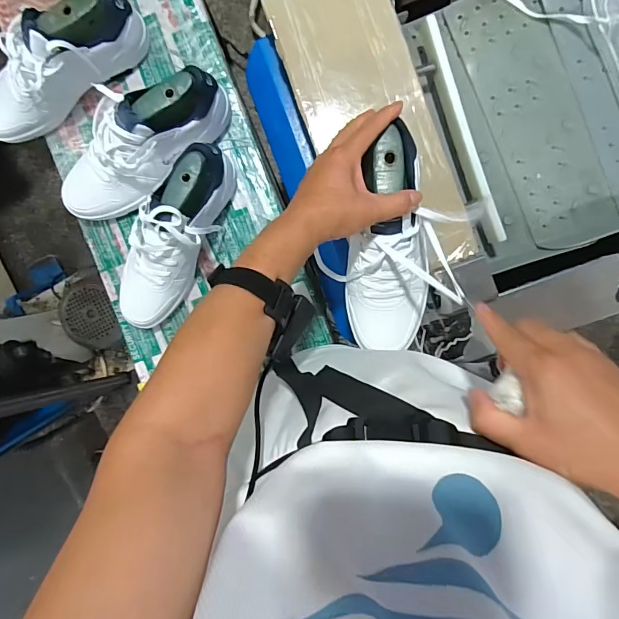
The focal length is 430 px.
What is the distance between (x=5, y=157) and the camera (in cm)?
124.5

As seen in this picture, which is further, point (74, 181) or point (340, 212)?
point (74, 181)

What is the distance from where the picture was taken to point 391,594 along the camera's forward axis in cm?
23.5

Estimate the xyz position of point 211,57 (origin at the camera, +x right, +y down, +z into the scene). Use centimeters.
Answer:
(-15.3, -39.1, 63.4)

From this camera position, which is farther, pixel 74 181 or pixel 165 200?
pixel 74 181

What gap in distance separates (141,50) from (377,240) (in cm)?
49.3

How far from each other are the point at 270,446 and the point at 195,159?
1.210 feet

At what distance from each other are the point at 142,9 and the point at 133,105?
22.7 centimetres

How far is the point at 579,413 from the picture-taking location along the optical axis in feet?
1.048

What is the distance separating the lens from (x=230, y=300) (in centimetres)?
35.1

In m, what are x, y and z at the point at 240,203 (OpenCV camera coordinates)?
(-0.110, -0.168, 0.662)

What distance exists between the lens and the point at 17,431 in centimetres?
78.2

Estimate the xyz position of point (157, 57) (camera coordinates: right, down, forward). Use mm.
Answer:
(-240, -396, 636)

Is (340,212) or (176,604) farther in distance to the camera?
(340,212)

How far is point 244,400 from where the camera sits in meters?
0.349

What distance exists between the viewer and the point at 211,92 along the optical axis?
1.837 feet

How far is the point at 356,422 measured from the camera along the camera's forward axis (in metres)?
0.357

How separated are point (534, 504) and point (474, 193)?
42.3 cm

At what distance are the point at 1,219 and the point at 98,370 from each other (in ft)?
2.089

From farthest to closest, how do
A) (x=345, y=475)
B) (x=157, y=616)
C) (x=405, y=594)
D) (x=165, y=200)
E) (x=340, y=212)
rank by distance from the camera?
1. (x=165, y=200)
2. (x=340, y=212)
3. (x=345, y=475)
4. (x=405, y=594)
5. (x=157, y=616)

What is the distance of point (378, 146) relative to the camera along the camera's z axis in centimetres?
46.1

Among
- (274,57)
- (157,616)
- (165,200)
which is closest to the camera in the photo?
(157,616)

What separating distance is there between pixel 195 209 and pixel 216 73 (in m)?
0.249
